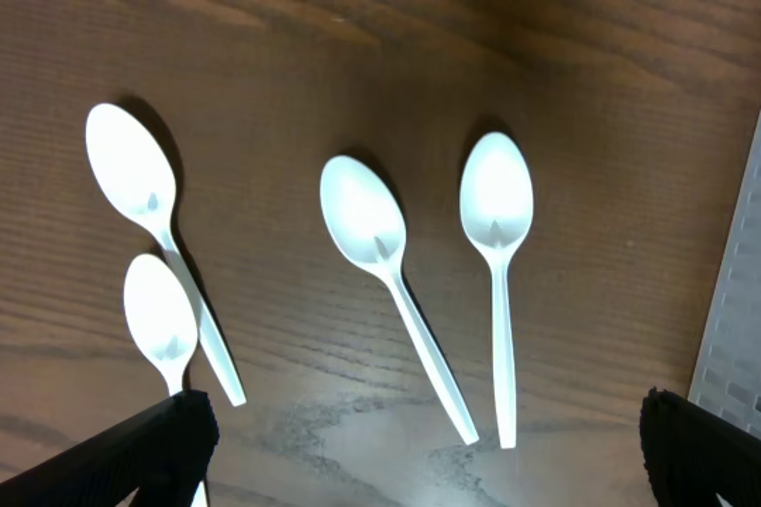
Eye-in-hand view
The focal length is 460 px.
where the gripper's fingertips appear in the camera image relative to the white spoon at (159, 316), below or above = below
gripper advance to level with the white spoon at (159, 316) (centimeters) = 13
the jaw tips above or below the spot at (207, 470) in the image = above
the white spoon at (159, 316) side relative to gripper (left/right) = left
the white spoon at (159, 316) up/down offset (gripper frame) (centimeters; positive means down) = 6
